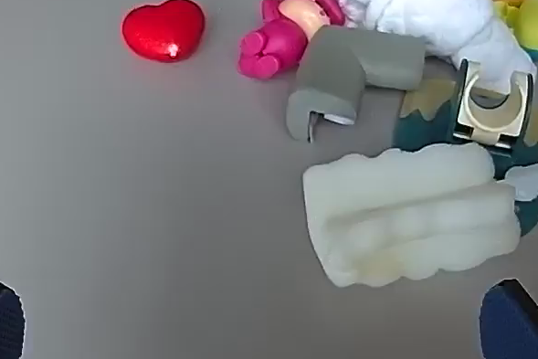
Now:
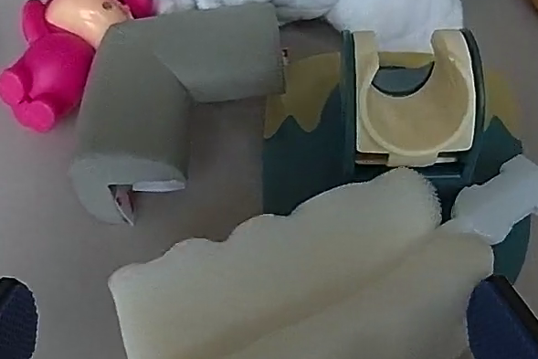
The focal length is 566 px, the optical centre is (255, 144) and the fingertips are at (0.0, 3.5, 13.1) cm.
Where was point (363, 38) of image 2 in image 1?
[473, 64]
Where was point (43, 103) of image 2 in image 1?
[273, 58]
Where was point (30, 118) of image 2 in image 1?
[257, 66]
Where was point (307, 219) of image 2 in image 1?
[422, 156]
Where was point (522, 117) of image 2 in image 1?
out of view
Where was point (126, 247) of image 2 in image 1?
[305, 156]
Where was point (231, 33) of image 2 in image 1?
[397, 49]
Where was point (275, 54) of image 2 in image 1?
[420, 68]
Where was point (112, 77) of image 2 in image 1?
[325, 53]
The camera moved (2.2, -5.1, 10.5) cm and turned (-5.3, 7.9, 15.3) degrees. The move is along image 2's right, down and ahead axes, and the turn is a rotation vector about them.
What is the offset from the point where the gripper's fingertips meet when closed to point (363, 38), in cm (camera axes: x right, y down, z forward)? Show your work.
In image 1: (473, 64)
Lens distortion: too large to triangulate
Depth ≈ 13.6 cm
Right of the camera = (x − centre x) × depth / focal length = (363 − 255) × 13.6 / 566 = 2.6 cm
Down from the camera = (y − centre y) × depth / focal length = (38 − 144) × 13.6 / 566 = -2.5 cm
From the fingertips = (right, down, depth) − fingertips = (2.6, -2.5, 13.6) − (0.0, 3.5, 13.1) = (2.6, -6.0, 0.5) cm
Would closing now pinch that exact spot? no
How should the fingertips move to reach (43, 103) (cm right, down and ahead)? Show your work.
In image 1: (273, 58)
Lens distortion: too large to triangulate
Depth ≈ 16.7 cm
Right of the camera ≈ -6.6 cm
Down from the camera ≈ -1.3 cm
From the fingertips = (right, down, depth) − fingertips = (-6.6, -1.3, 16.7) − (0.0, 3.5, 13.1) = (-6.6, -4.8, 3.6) cm
Would closing now pinch that exact spot? no
